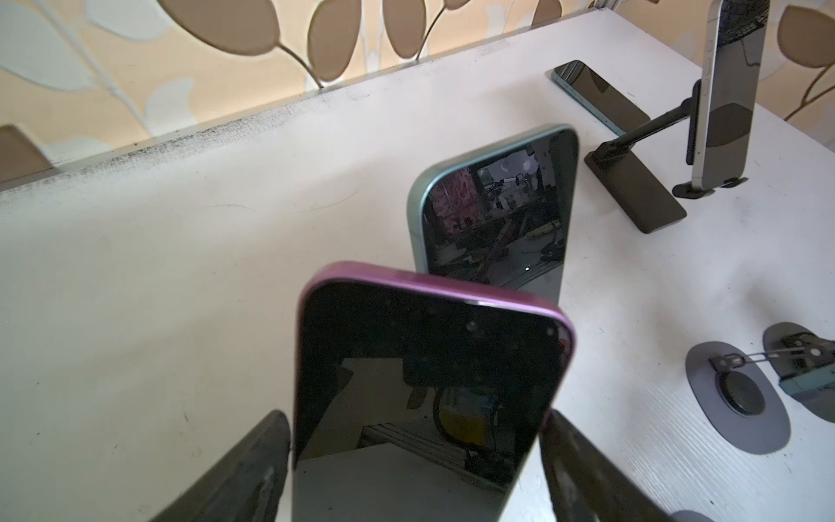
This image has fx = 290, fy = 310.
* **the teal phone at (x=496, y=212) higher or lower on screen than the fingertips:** higher
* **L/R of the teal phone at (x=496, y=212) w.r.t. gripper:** right
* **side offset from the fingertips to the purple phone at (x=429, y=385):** 0.3 centimetres right
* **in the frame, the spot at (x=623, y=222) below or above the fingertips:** above
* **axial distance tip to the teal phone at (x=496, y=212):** 3.0 centimetres
